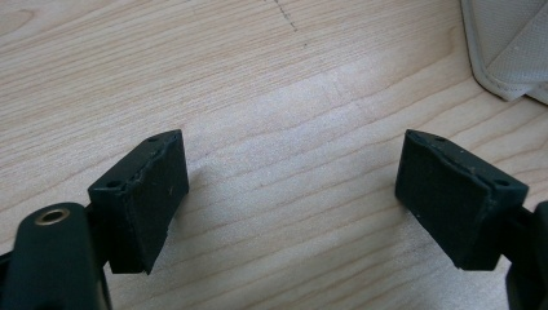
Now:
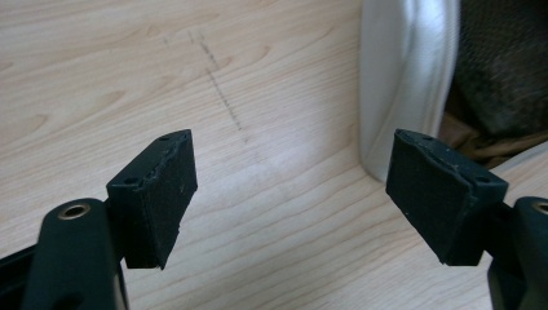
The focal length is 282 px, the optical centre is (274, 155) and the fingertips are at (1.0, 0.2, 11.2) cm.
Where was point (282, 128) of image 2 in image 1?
[354, 30]
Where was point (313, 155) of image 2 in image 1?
[402, 64]
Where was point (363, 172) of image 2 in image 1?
[478, 88]
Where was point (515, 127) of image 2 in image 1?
out of view
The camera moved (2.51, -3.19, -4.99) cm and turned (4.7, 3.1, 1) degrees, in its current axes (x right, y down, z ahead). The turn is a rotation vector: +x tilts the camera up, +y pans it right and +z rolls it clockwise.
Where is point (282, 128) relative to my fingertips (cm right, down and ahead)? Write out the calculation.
Same point in image 1: (354, 30)
Lens distortion: small
Corrected for the turn = (354, 30) rotated by (-4.7, -3.1, -1) degrees = (334, 57)
Parallax in y = 57 − 128 = -71 px
Pixels from centre = 57 − 155 = -98 px
Depth = (focal length × move down − pixels from centre × move ahead) ÷ parallax = (282 × (-3.19) − (-98) × (-4.99)) ÷ (-71) = (-899.58 − 489.02) ÷ (-71) = -1388.6 ÷ (-71) = 19.6 cm
Right of the camera = (x − centre x) × depth ÷ focal length = (282 − 274) × 19.6 ÷ 282 = 0.6 cm
Down from the camera = (y − centre y) × depth ÷ focal length = (128 − 155) × 19.6 ÷ 282 = -1.9 cm
Offset = (right, down, depth) − fingertips = (0.6, -1.9, 19.6) − (1.0, 0.2, 11.2) = (-0.4, -2.1, 8.4) cm
Would the fingertips close on that exact spot? no
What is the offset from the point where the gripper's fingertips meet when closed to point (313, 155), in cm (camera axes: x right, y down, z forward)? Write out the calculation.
Same point in image 1: (402, 64)
Lens distortion: small
Corrected for the turn = (402, 64) rotated by (-4.7, -3.1, -1) degrees = (380, 89)
Parallax in x = 380 − 313 = 67 px
Pixels from centre = 380 − 274 = 106 px
Depth = (focal length × move right − pixels from centre × move ahead) ÷ parallax = (282 × 2.51 − 106 × (-4.99)) ÷ 67 = (707.82 − (-528.94)) ÷ 67 = 1236.76 ÷ 67 = 18.5 cm
Right of the camera = (x − centre x) × depth ÷ focal length = (313 − 274) × 18.5 ÷ 282 = 2.6 cm
Down from the camera = (y − centre y) × depth ÷ focal length = (155 − 155) × 18.5 ÷ 282 = 0.0 cm
Offset = (right, down, depth) − fingertips = (2.6, 0.0, 18.5) − (1.0, 0.2, 11.2) = (1.6, -0.2, 7.3) cm
Would the fingertips close on that exact spot? no
